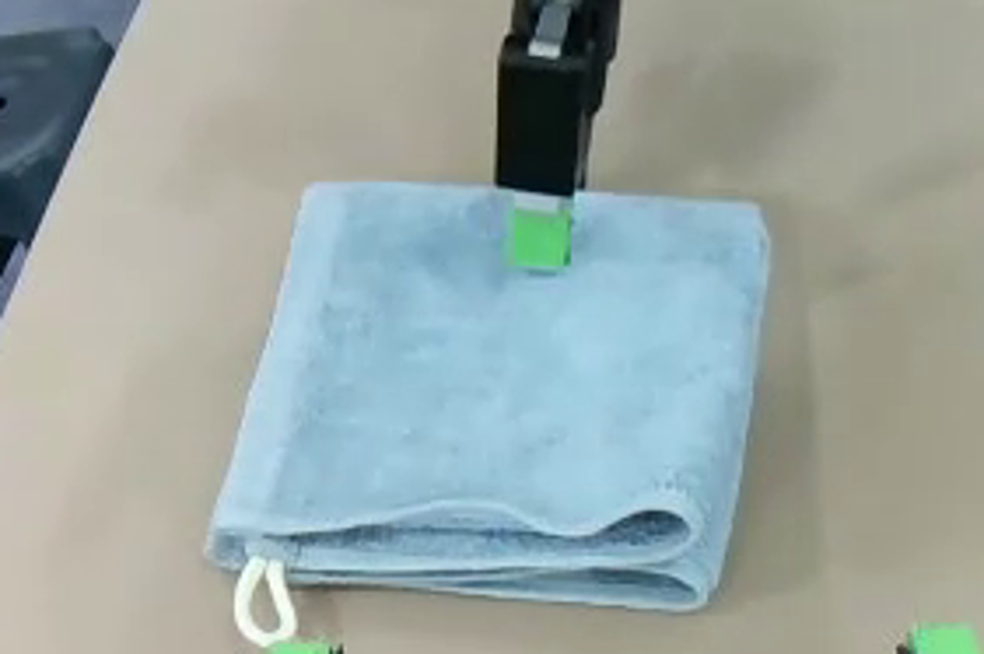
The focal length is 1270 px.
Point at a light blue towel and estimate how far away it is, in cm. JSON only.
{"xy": [467, 424], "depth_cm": 44.7}
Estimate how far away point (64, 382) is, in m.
0.484
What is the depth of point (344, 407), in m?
0.449
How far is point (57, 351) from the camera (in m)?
0.495
